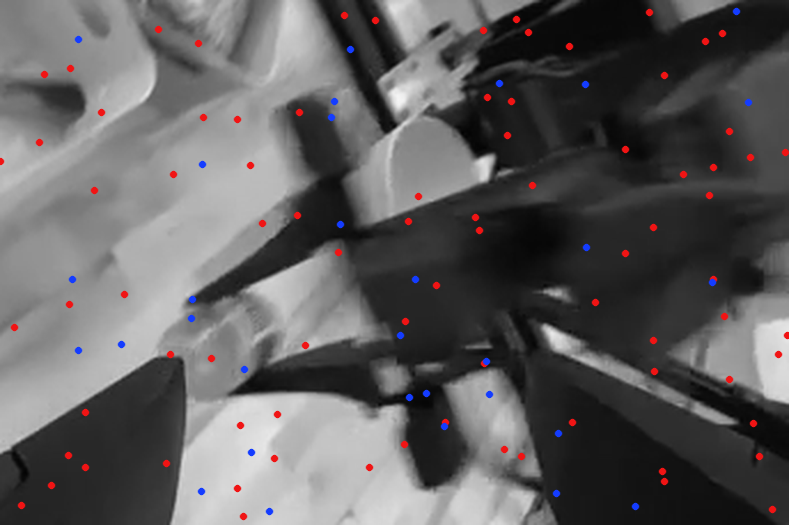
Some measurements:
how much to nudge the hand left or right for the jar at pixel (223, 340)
It's 42 mm to the left.
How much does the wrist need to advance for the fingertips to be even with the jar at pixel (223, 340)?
Looks like 207 mm.
